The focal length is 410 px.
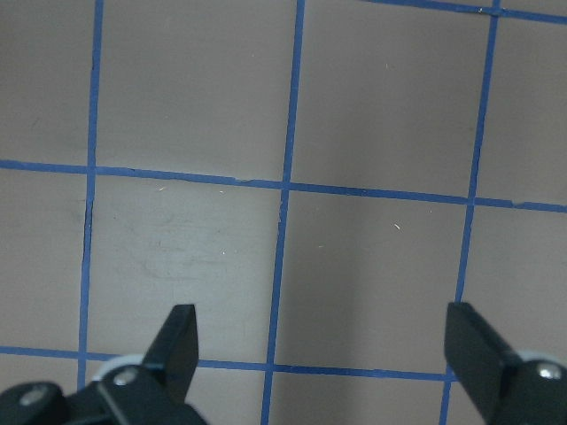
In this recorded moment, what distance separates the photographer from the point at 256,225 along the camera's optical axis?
52.1 cm

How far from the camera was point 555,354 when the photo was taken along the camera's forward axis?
1.831 feet

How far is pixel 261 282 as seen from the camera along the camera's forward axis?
52.8cm

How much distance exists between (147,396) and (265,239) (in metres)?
0.43

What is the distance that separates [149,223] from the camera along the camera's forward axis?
514mm

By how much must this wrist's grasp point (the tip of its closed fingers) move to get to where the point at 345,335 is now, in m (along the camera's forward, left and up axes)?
(0.381, -0.060, -0.123)

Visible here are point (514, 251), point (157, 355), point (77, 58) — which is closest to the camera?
point (157, 355)

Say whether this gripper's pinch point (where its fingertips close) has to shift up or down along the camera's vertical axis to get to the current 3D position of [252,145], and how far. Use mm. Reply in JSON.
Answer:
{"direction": "up", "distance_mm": 120}

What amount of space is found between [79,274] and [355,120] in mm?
393

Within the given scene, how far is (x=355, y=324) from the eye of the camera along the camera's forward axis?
21.23 inches

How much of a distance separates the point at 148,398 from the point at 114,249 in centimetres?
46.5

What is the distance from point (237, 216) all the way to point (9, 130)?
0.29 metres

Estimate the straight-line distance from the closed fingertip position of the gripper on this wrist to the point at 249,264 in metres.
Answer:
0.37

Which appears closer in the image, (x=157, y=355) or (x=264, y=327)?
(x=157, y=355)

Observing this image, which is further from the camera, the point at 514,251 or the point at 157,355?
the point at 514,251

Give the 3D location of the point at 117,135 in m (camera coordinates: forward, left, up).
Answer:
(0.502, 0.210, 0.092)

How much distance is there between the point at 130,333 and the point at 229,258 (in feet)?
0.52

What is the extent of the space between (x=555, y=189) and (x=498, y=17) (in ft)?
0.76

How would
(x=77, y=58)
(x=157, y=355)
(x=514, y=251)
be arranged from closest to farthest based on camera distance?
(x=157, y=355), (x=77, y=58), (x=514, y=251)

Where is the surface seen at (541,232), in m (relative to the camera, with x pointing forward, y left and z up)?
(0.542, -0.329, -0.028)

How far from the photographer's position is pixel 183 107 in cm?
50.4

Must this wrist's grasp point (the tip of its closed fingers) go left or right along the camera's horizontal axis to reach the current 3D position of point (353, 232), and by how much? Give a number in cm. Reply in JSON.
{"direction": "right", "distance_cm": 6.9}

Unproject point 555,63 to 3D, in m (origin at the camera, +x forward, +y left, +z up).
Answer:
(0.523, -0.335, 0.188)

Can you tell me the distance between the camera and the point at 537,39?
519 millimetres

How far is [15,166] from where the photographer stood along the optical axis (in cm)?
50.0

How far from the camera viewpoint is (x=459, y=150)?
0.53m
